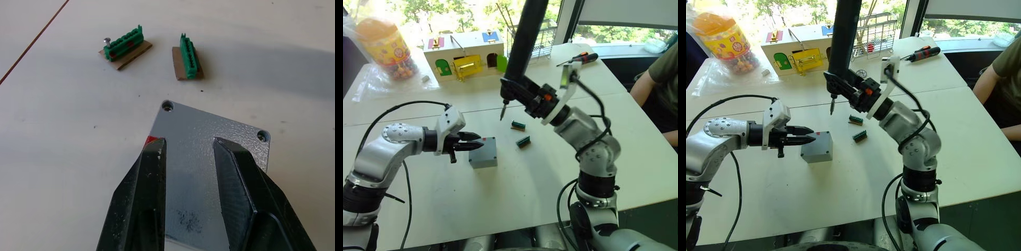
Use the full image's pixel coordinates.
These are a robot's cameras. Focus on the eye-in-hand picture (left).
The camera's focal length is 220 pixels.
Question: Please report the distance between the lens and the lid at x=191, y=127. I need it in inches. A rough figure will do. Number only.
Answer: 5

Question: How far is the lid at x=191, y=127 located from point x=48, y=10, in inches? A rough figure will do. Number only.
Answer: 9

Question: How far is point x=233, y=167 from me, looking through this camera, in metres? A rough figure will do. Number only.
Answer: 0.07

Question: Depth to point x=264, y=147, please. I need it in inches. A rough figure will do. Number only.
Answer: 5

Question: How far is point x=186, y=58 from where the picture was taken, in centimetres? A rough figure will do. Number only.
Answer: 21

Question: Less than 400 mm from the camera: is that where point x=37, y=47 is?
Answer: yes

